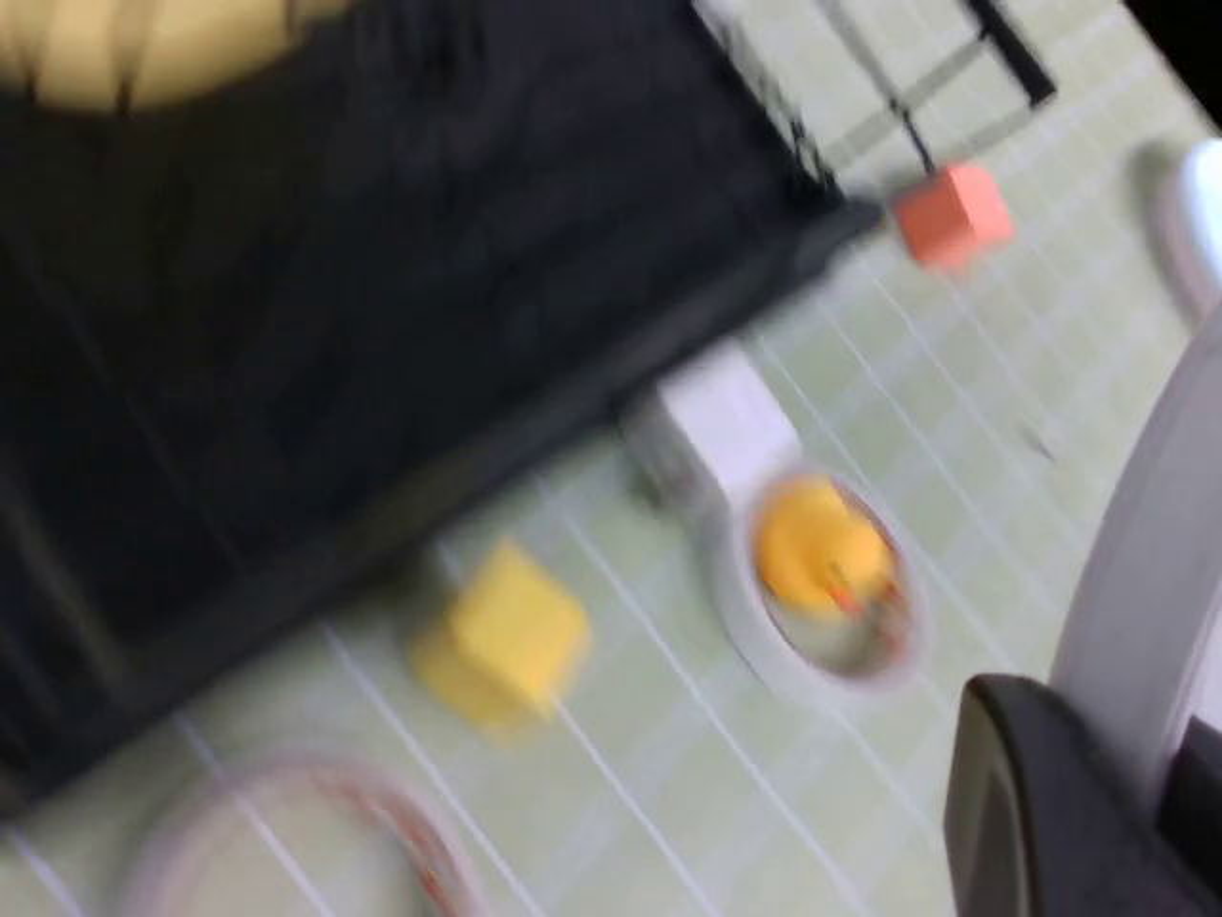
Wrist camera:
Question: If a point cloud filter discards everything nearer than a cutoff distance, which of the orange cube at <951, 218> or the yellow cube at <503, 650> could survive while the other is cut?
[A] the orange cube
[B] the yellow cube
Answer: [A]

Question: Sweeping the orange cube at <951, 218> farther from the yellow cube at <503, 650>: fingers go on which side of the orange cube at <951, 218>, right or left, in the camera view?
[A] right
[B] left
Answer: [B]

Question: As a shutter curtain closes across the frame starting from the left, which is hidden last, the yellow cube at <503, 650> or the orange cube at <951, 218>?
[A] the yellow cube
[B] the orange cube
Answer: [B]

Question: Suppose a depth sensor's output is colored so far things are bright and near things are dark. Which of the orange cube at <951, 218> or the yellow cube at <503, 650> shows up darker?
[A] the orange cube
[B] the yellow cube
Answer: [B]

